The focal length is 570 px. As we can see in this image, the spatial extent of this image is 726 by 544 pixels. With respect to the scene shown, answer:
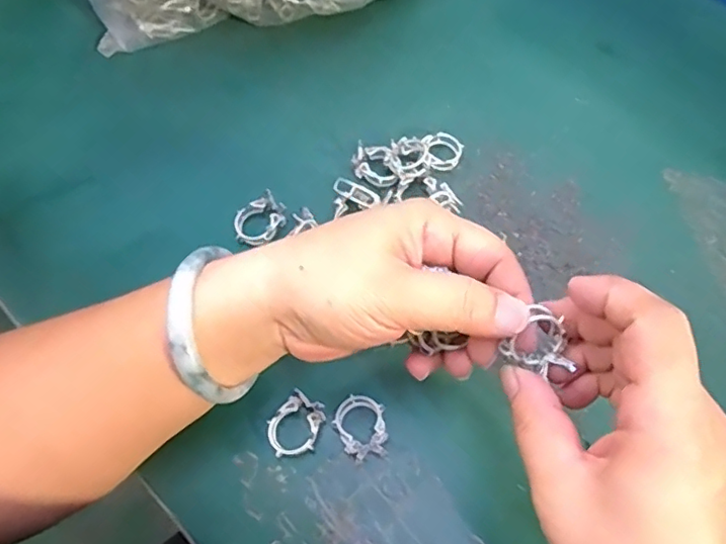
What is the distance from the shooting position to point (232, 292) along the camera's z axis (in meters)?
0.231

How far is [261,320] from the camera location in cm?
23.1

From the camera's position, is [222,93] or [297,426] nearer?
[297,426]

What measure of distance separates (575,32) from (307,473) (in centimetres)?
35.4

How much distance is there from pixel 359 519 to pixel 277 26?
0.337m

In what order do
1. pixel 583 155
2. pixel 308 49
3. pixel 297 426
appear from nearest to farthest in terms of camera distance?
pixel 297 426 < pixel 583 155 < pixel 308 49

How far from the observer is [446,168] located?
1.182 feet

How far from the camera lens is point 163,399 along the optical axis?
0.264 metres

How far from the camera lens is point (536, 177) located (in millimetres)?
366

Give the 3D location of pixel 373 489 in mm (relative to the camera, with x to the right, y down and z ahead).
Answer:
(5, 110, 290)

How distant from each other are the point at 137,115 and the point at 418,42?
0.653 ft

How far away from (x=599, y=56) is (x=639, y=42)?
3.5 cm

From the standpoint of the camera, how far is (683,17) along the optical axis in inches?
16.51

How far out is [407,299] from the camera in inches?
8.27

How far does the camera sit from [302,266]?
0.722 feet

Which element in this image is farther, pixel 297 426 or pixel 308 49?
pixel 308 49

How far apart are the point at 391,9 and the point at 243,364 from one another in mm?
299

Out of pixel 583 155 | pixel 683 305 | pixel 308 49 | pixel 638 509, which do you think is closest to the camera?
pixel 638 509

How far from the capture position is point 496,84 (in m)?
0.394

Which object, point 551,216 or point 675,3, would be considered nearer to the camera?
point 551,216

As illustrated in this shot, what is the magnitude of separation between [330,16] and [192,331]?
0.279 m

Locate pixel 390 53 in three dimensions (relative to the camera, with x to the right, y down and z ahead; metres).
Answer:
(0.020, -0.156, 0.408)

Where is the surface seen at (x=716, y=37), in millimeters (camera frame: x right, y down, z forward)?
(262, -174, 409)
